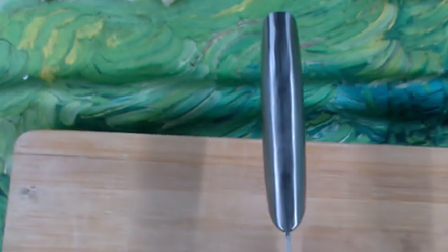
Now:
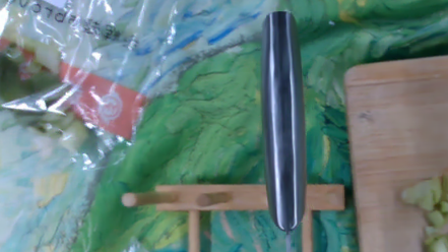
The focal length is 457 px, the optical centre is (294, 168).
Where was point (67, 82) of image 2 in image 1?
out of view
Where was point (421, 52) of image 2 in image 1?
[121, 126]
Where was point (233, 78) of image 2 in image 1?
out of view
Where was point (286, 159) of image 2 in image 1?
moved
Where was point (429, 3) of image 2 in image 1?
[144, 72]
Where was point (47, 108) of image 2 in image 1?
out of view
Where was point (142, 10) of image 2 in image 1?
out of view
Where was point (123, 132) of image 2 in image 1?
out of view
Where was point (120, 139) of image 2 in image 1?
out of view
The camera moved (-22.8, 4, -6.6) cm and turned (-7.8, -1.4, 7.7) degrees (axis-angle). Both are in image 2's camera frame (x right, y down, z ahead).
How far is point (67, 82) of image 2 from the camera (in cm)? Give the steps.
In image 1: out of view, so can't triangulate
Depth ≈ 39.1 cm
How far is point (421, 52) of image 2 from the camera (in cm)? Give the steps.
In image 1: (121, 126)
Lens distortion: small
Corrected for the turn = (121, 126) rotated by (7.8, 1.4, -7.7) degrees = (122, 86)
Disparity in x = 122 - 421 = -299 px
Pixels from centre = 122 - 294 = -172 px
Depth = (focal length · move right - pixels from centre · move ahead) / disparity = (457 · (-22.8) - (-172) · (-6.6)) / (-299) = (-10419.6 - 1135.2) / (-299) = -11554.8 / (-299) = 38.6 cm
